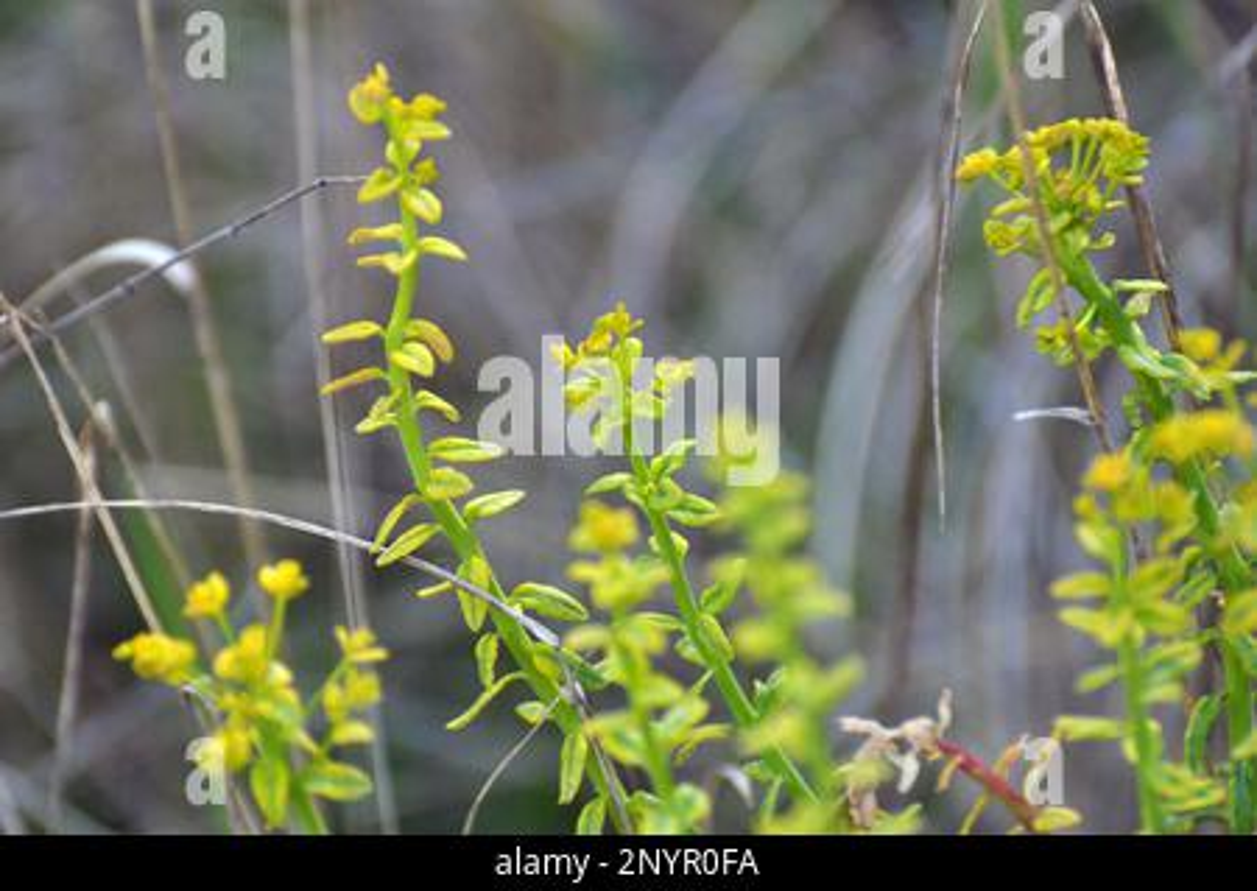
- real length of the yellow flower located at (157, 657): 0.5 in
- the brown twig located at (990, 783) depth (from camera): 19.5 in
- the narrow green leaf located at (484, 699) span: 0.7 in
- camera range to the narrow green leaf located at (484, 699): 19.6 in
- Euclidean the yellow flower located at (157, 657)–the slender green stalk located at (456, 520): 3.1 in
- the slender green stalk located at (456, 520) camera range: 20.3 in
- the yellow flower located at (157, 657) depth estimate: 18.1 in
